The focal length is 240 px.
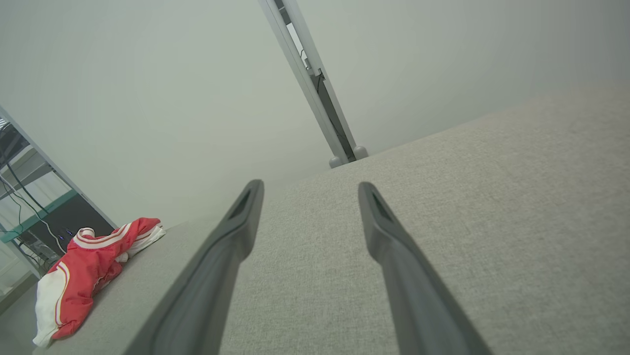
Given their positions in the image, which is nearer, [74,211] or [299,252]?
[299,252]

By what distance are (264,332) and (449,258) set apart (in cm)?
17.4

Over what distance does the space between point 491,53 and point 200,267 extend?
2.520 feet

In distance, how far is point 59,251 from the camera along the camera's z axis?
61.03 inches

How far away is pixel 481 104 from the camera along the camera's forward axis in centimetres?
64.4

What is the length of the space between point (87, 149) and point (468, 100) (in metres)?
1.26

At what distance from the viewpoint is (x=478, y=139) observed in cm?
31.8

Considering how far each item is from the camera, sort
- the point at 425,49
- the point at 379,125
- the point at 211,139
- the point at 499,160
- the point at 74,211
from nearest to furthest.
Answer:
the point at 499,160
the point at 425,49
the point at 379,125
the point at 211,139
the point at 74,211

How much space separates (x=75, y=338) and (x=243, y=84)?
636 mm

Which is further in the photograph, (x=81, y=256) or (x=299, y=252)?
(x=81, y=256)

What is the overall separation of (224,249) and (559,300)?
0.652 feet

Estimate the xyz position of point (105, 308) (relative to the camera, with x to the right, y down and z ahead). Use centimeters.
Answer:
(-34.8, 22.1, 38.7)

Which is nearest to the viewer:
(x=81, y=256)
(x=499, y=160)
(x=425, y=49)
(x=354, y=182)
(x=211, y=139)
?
(x=499, y=160)

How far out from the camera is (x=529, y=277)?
158 mm

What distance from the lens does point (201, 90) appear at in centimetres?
70.4

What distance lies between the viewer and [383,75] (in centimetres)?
64.1

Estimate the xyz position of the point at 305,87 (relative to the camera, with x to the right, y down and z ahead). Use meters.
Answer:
(-0.021, -0.246, 0.675)

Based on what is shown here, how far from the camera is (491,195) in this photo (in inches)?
8.90

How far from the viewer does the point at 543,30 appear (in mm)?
536

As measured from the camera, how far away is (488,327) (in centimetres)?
14.8

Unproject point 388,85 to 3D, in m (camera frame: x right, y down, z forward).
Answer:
(0.203, -0.245, 0.652)

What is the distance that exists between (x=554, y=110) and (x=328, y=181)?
32.1 centimetres

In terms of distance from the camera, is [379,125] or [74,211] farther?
[74,211]
